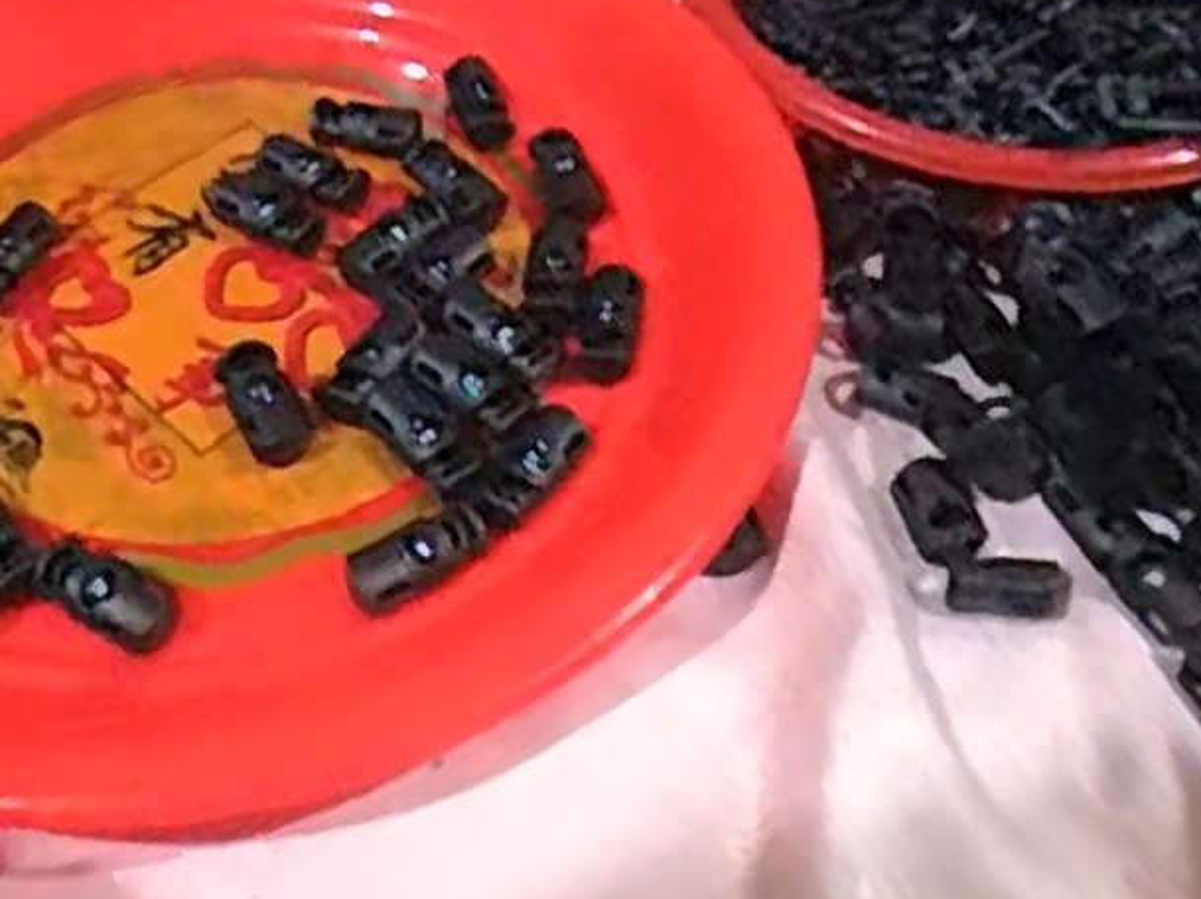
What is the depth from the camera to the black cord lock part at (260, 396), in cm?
29.7
